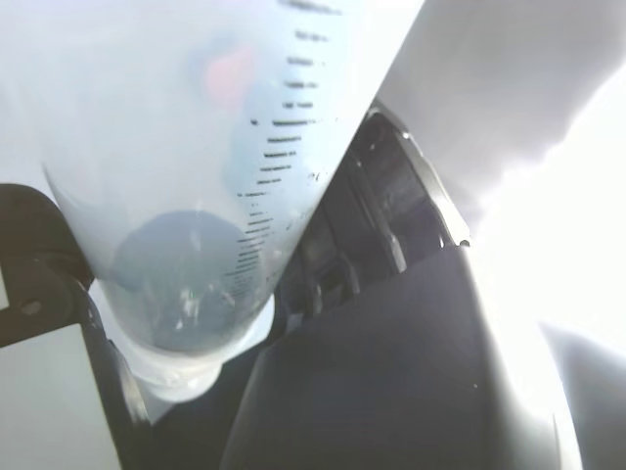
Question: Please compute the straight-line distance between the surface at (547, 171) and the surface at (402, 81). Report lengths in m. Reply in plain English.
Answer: Going straight from the surface at (547, 171) to the surface at (402, 81) covers 0.204 metres.

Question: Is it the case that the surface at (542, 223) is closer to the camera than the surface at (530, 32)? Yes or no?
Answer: no

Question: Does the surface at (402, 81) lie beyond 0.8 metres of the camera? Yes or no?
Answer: no

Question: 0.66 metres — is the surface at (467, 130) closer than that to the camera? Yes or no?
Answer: yes

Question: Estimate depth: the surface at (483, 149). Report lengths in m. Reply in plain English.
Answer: The camera sees the surface at (483, 149) at a depth of 0.378 metres.

